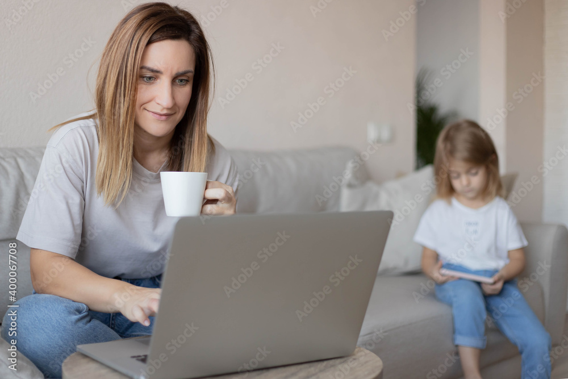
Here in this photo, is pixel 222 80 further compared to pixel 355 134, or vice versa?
pixel 355 134

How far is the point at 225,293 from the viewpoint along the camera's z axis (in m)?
0.63

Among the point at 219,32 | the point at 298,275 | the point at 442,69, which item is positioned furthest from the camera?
the point at 442,69

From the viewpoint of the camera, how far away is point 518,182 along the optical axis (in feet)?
12.0

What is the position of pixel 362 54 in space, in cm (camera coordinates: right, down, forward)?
(39, -67, 246)

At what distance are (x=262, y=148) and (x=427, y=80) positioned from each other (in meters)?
2.61

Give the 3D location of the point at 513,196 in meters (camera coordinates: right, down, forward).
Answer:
(1.70, 0.05, 3.68)

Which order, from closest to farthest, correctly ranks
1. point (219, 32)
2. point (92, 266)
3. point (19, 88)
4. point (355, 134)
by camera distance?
1. point (92, 266)
2. point (19, 88)
3. point (219, 32)
4. point (355, 134)

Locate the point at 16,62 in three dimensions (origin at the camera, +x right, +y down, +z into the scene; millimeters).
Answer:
(-774, -366, 1435)

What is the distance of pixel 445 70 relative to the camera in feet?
13.4

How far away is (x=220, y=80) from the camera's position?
1.91 m

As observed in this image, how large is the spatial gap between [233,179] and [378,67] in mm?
1512

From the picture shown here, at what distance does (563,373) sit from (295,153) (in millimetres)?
1374

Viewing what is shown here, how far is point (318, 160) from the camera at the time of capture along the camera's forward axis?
2064mm

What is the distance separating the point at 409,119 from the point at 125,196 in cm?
198

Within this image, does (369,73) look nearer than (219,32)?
No

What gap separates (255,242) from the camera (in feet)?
2.03

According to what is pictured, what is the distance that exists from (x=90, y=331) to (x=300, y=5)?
1.72 m

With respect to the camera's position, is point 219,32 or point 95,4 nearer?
point 95,4

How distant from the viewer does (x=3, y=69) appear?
1414 mm

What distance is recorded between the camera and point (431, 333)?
1.52 metres

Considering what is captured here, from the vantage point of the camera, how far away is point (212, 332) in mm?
645

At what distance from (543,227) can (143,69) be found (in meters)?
1.59
